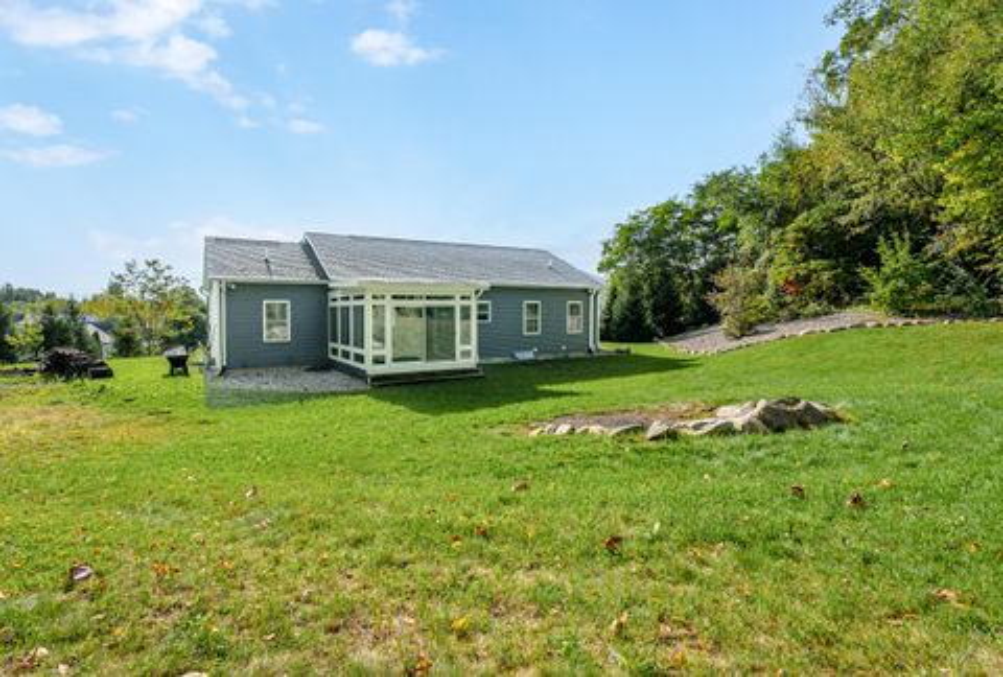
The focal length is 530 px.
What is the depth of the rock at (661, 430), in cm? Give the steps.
Endpoints: (644, 432), (676, 427)
True size ≈ 35.7 cm
Size in the image = √((676 − 644)² + (432 − 427)²) = 32 px
Distance = focal length × true size ÷ size in the image = 530 × 35.7 ÷ 32 = 591.3 cm
